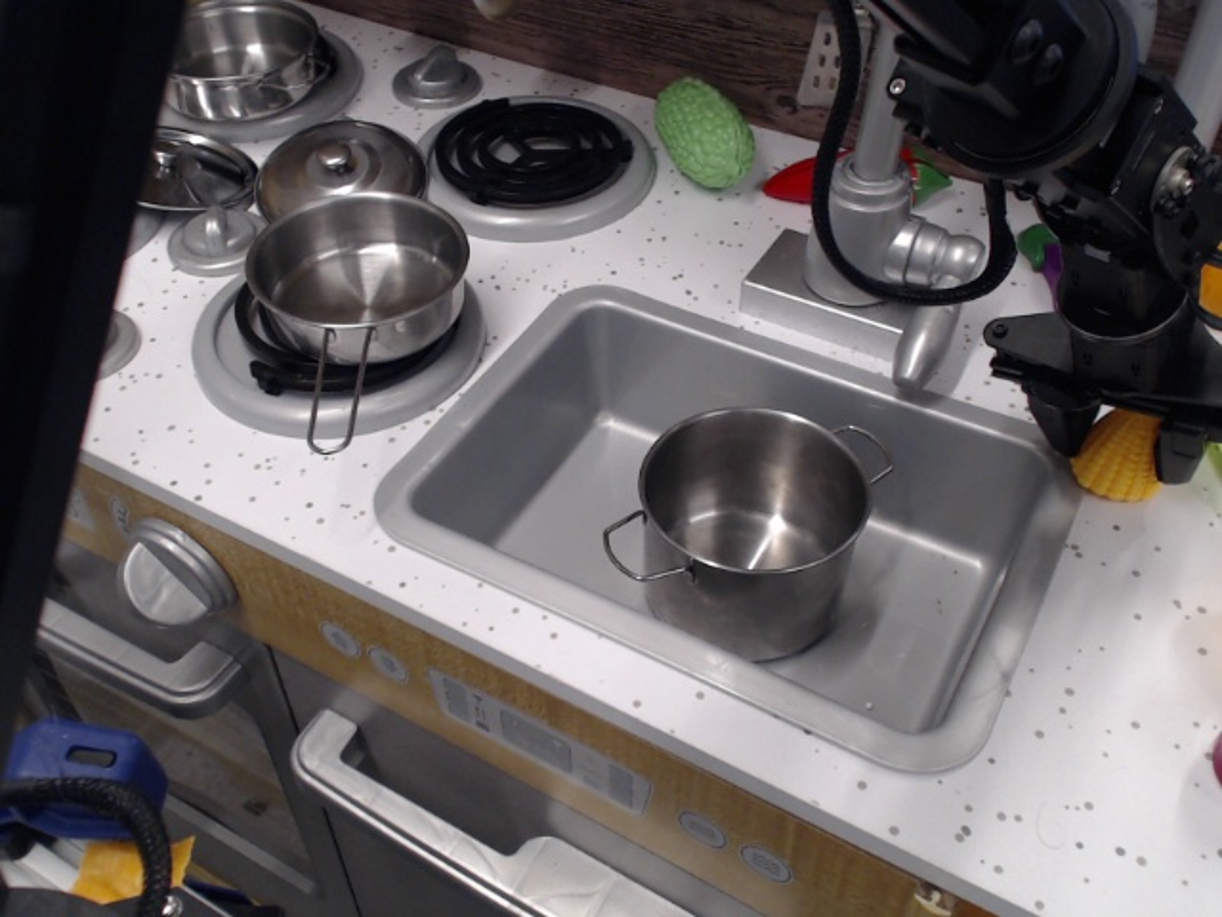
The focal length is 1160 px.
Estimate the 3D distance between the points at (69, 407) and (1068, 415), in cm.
39.8
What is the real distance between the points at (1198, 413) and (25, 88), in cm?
40.1
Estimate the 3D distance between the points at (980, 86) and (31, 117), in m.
0.190
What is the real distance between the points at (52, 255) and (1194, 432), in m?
0.392
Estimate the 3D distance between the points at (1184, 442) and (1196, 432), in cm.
0.8
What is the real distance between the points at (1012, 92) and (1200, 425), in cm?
21.9
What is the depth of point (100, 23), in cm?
12.2
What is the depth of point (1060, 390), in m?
0.444
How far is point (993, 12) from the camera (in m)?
0.233
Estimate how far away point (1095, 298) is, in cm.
37.9
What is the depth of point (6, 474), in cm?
14.4
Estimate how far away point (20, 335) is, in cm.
13.5
